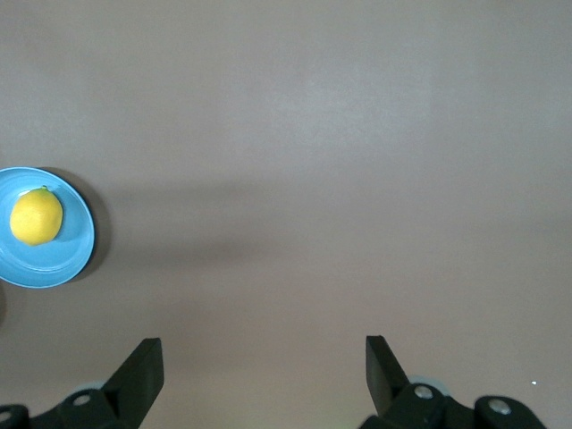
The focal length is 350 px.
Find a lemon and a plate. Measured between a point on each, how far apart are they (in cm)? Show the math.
Lemon: pixel (37, 216), depth ≈ 50.7 cm
Plate: pixel (71, 259), depth ≈ 56.9 cm
Offset across the image ≈ 7.3 cm
Depth offset = 56.9 - 50.7 = 6.2 cm
Total distance = sqrt(offset across the image^2 + depth offset^2) = sqrt(7.3^2 + 6.2^2) = 9.6 cm
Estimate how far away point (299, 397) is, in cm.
64.8
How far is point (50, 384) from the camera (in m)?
0.629
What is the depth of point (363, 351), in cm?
63.2
